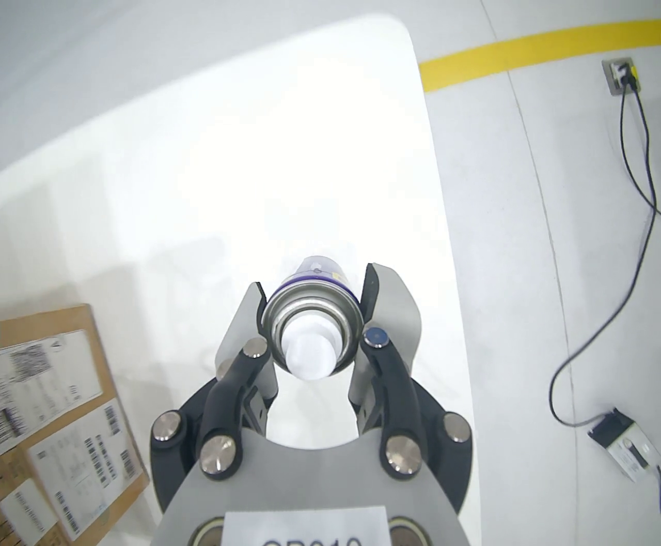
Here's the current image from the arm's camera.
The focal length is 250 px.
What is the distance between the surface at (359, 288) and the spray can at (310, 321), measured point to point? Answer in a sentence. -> I'd say 14.1 cm.
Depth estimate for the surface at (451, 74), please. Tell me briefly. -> Looks like 73.7 cm.
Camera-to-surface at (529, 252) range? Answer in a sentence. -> It's 72.8 cm away.
